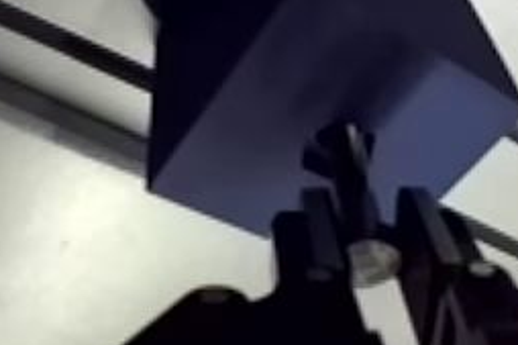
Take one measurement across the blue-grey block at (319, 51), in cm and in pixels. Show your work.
Real size ≈ 9.9 cm
Opposite edges: (158, 57), (492, 46)
Size in pixels = √((492 - 158)² + (57 - 46)²) = 334 px
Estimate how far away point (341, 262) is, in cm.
14.3
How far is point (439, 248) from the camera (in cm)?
14.7
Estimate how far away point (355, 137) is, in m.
0.192
